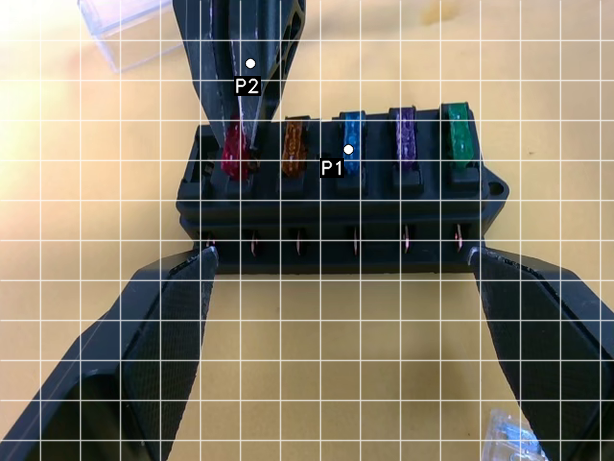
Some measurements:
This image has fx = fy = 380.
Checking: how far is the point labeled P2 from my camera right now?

The depth is 101 mm.

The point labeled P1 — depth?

Approximately 111 mm.

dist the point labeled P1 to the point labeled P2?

Around 36 mm.

